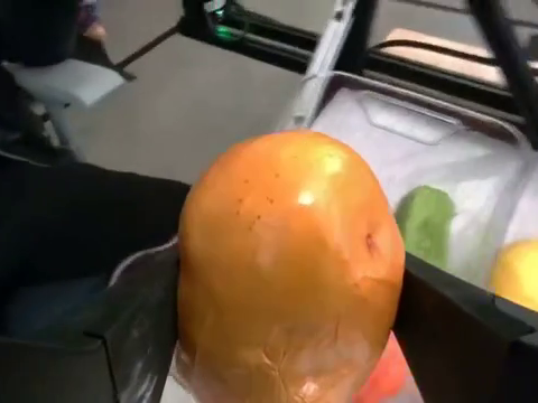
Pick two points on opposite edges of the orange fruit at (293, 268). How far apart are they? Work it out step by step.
Actual size ≈ 5.4 cm
Opposite edges: (181, 263), (403, 273)
Size in pixels = sqrt((403 - 181)^2 + (273 - 263)^2) = 222 px
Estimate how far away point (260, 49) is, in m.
0.498
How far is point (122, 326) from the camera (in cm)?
6.8
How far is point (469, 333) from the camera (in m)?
0.069
